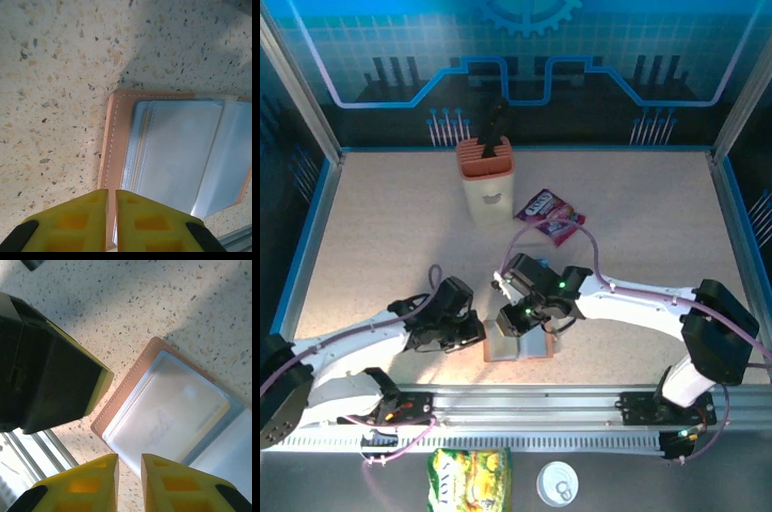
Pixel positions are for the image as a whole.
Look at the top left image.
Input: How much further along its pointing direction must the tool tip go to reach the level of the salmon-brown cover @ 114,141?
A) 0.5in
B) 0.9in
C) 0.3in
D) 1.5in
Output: B
